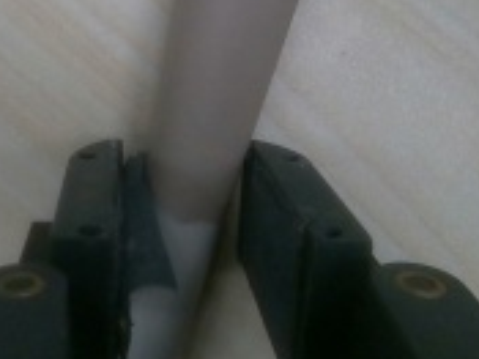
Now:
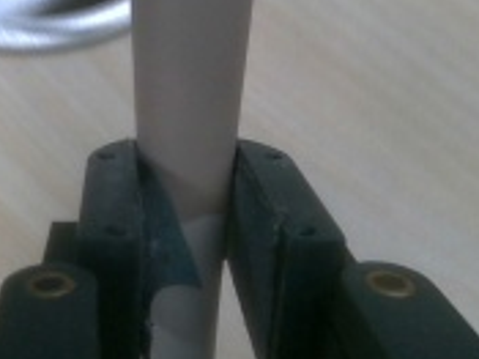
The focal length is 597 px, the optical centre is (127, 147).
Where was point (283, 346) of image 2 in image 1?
on the gripper
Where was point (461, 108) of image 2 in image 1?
out of view
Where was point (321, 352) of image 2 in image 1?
on the gripper
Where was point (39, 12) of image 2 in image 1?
out of view
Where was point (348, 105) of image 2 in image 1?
out of view
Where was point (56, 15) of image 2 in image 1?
out of view
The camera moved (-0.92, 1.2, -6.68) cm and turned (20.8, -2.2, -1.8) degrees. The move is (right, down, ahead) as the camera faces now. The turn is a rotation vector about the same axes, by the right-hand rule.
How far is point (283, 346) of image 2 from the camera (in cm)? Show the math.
Match in image 1: it moves with the camera, so can't triangulate
Depth by eye ≈ 7.7 cm
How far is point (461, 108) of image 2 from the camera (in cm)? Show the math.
Match in image 1: out of view, so can't triangulate
Depth by eye ≈ 18.4 cm
